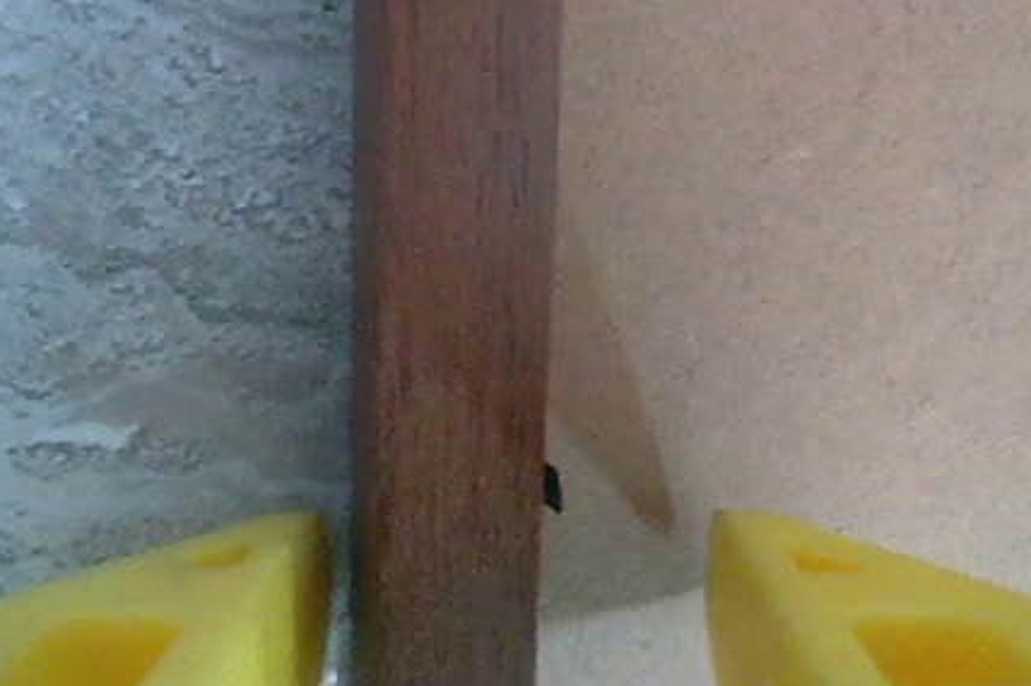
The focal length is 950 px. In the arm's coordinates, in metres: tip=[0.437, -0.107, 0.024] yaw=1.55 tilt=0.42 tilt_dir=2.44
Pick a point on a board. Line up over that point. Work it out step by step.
Board: pixel (926, 61)
Going straight down, the gripper lands at: (516, 563)
Error right in the picture ≈ 0.049 m
Error up in the picture ≈ 0.049 m
Picture right, in the arm's axes = (cos(yaw), sin(yaw)) = (cos(1.55), sin(1.55)) = (0.021, 1.000)
Picture up, in the arm's axes = (-sin(yaw), cos(yaw)) = (-1.000, 0.021)
Move = error right × picture right + error up × picture up = 0.049 × (0.021, 1.000) + 0.049 × (-1.000, 0.021) = (-0.048, 0.050) m
New position = tip + move = (0.437, -0.107) + (-0.048, 0.050) = (0.389, -0.057) m
Length of the move = √((-0.048)² + 0.050²) = 0.069 m
Lined up before moving (within 0.02 m)? 0.069 ≥ 0.02, so no
